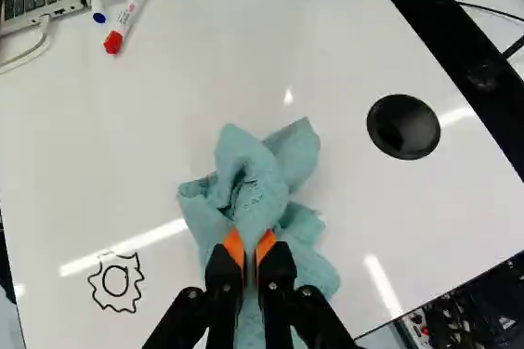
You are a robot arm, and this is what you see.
The straight-line distance between the red-capped marker and the round black disc is 40.6 cm.
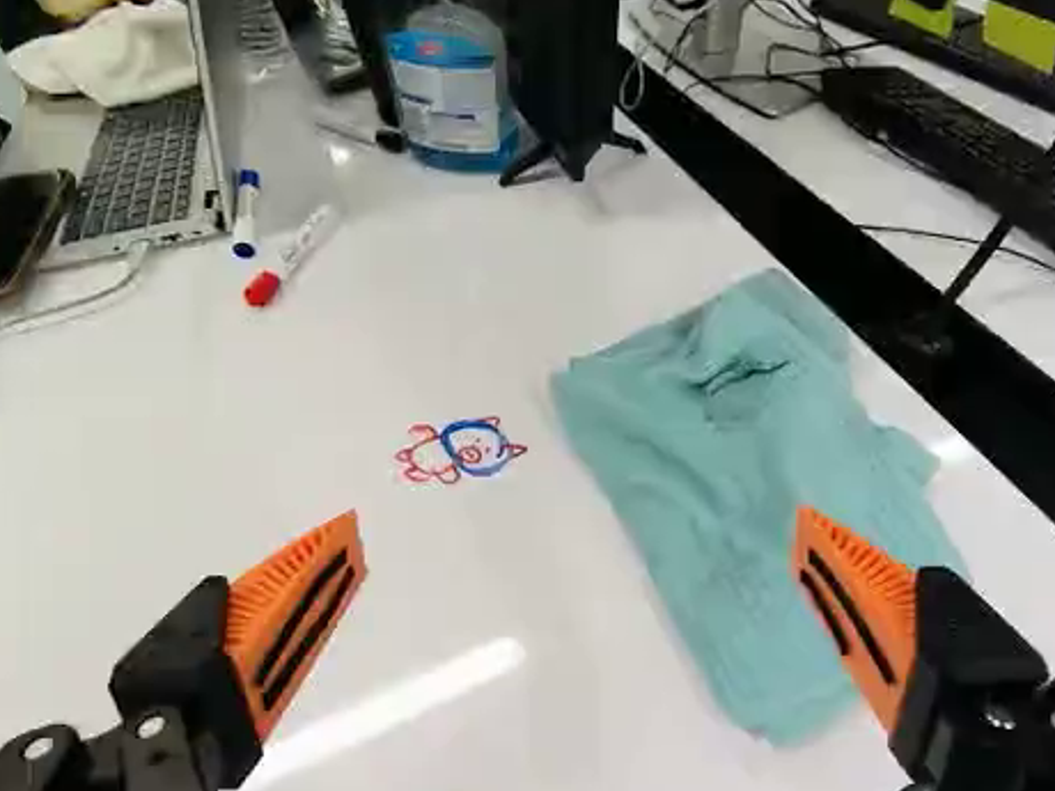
The straight-line distance between the red-and-blue drawing and the spray bottle is 33.7 cm.
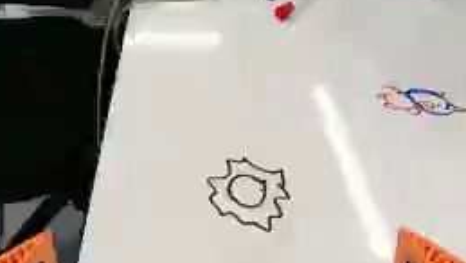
The straight-line distance between the red cap and the black gear-like drawing is 31.9 cm.
